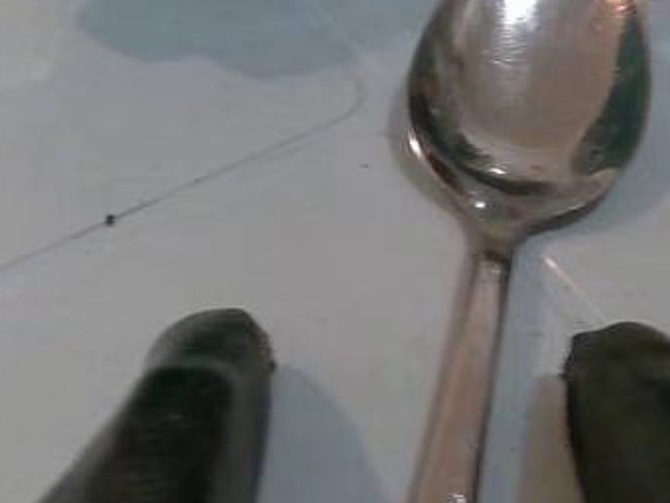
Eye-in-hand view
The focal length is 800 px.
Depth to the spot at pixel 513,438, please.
From where the picture was taken, the spot at pixel 513,438 is about 10.3 cm away.

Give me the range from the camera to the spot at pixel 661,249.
In this image, the depth of the spot at pixel 661,249 is roughly 12.9 cm.

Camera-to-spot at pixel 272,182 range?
In camera coordinates, the spot at pixel 272,182 has a depth of 13.4 cm.

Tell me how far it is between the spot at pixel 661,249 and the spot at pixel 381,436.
The direct distance between the spot at pixel 661,249 and the spot at pixel 381,436 works out to 6.0 cm.

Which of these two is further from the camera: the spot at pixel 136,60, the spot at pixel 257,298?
Given the spot at pixel 136,60 and the spot at pixel 257,298, the farther one from the lens is the spot at pixel 136,60.

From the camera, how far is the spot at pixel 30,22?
The distance between the camera and the spot at pixel 30,22 comes out to 16.2 cm.

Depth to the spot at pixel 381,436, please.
By my estimate, the spot at pixel 381,436 is 10.2 cm from the camera.

